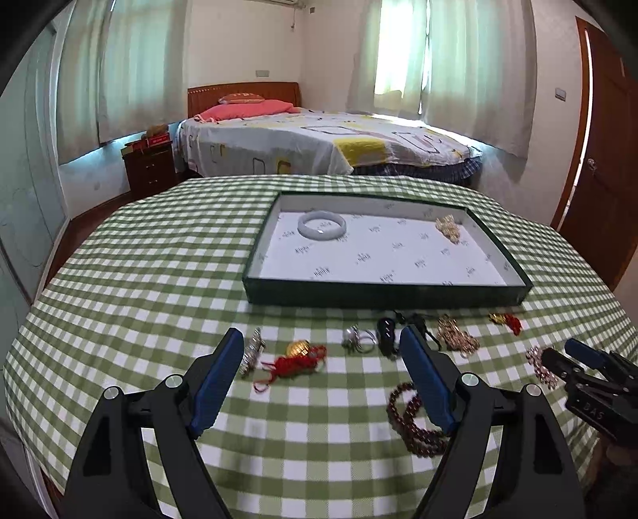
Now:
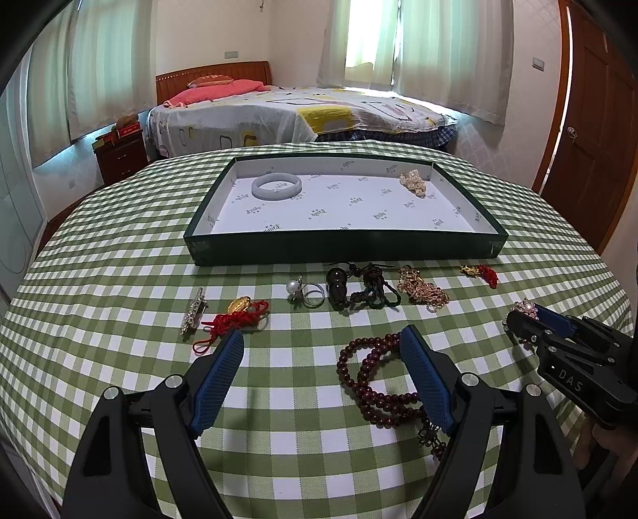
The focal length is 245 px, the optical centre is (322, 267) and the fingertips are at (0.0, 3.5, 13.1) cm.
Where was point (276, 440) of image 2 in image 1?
[333, 469]
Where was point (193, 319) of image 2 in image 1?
[252, 358]
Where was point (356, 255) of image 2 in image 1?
[401, 303]
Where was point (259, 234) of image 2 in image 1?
[316, 283]
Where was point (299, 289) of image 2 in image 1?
[354, 336]
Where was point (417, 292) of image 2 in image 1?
[454, 340]
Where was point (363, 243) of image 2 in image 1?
[408, 294]
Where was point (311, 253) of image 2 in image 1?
[361, 301]
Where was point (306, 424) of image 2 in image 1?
[359, 455]
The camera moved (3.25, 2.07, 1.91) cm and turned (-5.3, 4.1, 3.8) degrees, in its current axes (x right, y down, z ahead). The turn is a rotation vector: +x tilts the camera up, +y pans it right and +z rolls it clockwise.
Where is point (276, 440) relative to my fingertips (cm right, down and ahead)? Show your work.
In image 1: (333, 469)
Lens distortion: too large to triangulate
Depth ~ 11.1 cm
Right of the camera ~ -2.6 cm
Down from the camera ~ 9.8 cm
From the fingertips = (right, down, depth) - fingertips = (-2.6, 9.8, 11.1) - (0.0, 3.5, 13.1) = (-2.6, 6.3, -2.0) cm
Between the fingers? no
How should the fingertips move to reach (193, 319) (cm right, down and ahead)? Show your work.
In image 1: (252, 358)
Lens distortion: too large to triangulate
Depth ~ 15.9 cm
Right of the camera ~ -9.5 cm
Down from the camera ~ 3.8 cm
From the fingertips = (right, down, depth) - fingertips = (-9.5, 3.8, 15.9) - (0.0, 3.5, 13.1) = (-9.5, 0.3, 2.8) cm
Between the fingers? no
